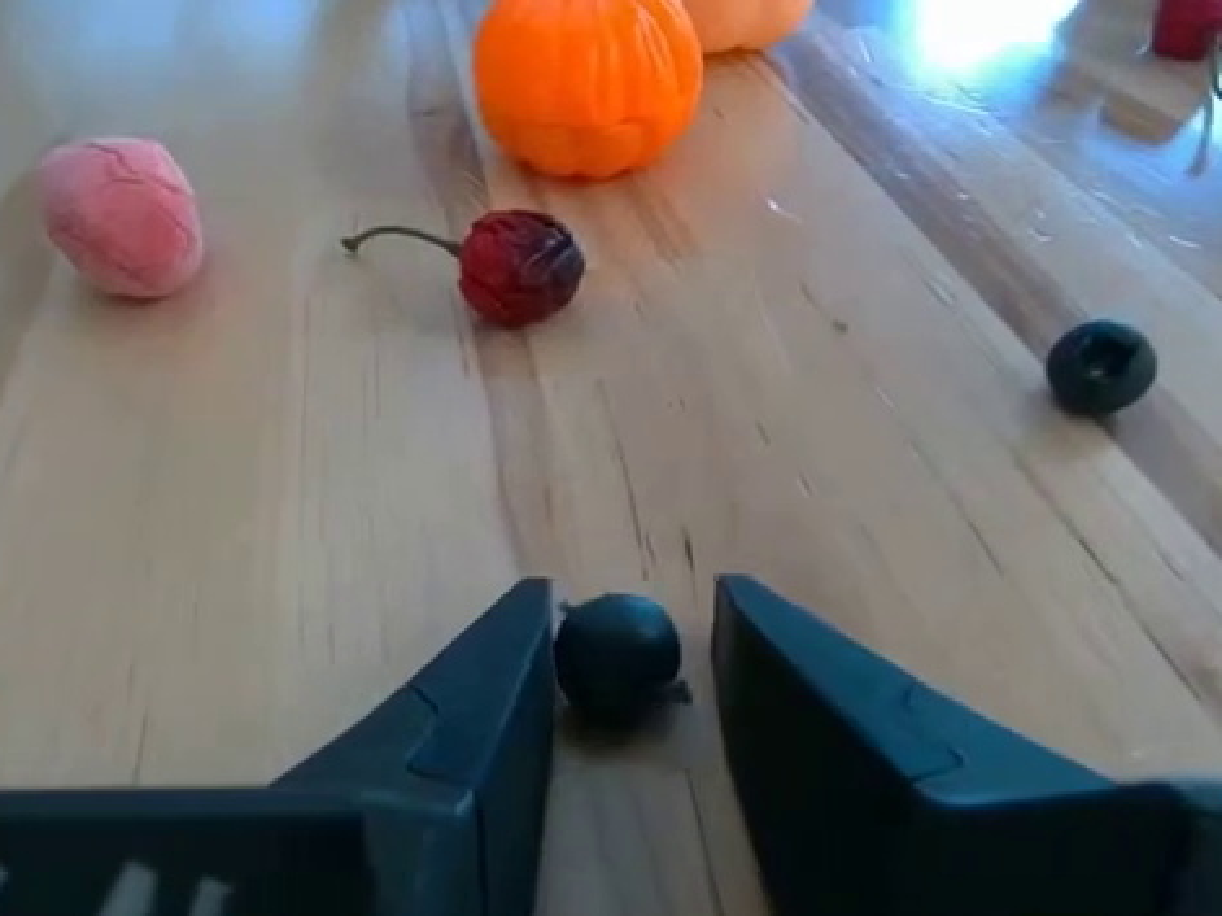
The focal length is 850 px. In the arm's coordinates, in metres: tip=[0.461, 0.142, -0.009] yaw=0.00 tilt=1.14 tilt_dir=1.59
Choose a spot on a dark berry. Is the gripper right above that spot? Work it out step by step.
Dark berry: pixel (1101, 369)
Going straight down, the gripper lands at: (639, 616)
Error right in the image ≈ 0.079 m
Error up in the image ≈ 0.045 m
Image right, in the arm's axes = (cos(yaw), sin(yaw)) = (cos(0.00), sin(0.00)) = (1.000, 0.000)
Image up, in the arm's axes = (-sin(yaw), cos(yaw)) = (0.000, 1.000)
Move = error right × image right + error up × image up = 0.079 × (1.000, 0.000) + 0.045 × (0.000, 1.000) = (0.079, 0.045) m
New position = tip + move = (0.461, 0.142) + (0.079, 0.045) = (0.540, 0.187) m
Distance to move = √(0.079² + 0.045²) = 0.091 m
Lined up (within 0.02 m)? 0.091 ≥ 0.02, so no
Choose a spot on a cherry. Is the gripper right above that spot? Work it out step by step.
Cherry: pixel (515, 265)
Going straight down, the gripper lands at: (639, 616)
Error right in the image ≈ -0.018 m
Error up in the image ≈ 0.071 m
Image right, in the arm's axes = (cos(yaw), sin(yaw)) = (cos(0.00), sin(0.00)) = (1.000, 0.000)
Image up, in the arm's axes = (-sin(yaw), cos(yaw)) = (0.000, 1.000)
Move = error right × image right + error up × image up = -0.018 × (1.000, 0.000) + 0.071 × (0.000, 1.000) = (-0.018, 0.071) m
New position = tip + move = (0.461, 0.142) + (-0.018, 0.071) = (0.443, 0.213) m
Distance to move = √((-0.018)² + 0.071²) = 0.073 m
Lined up (within 0.02 m)? 0.073 ≥ 0.02, so no
